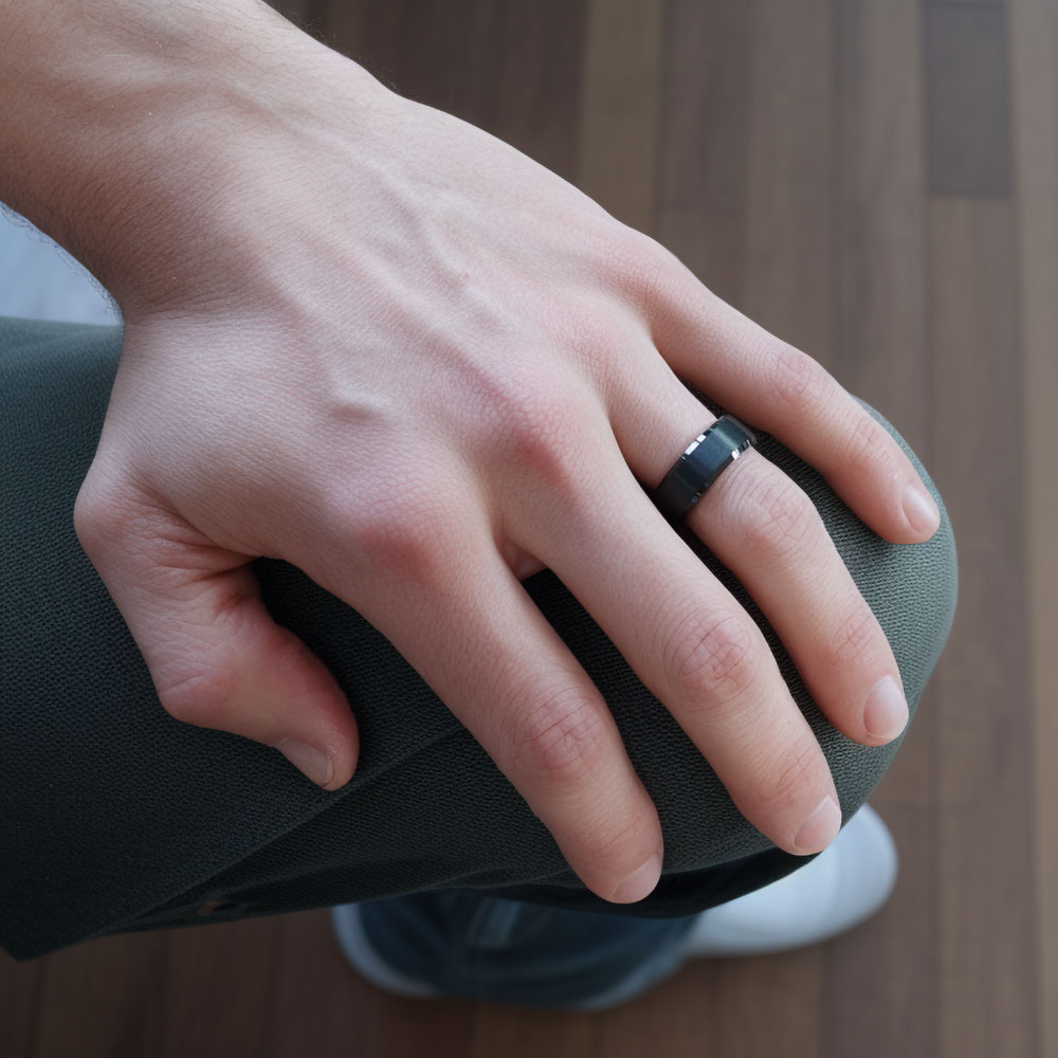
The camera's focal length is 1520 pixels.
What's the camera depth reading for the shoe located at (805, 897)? about 84.6 cm
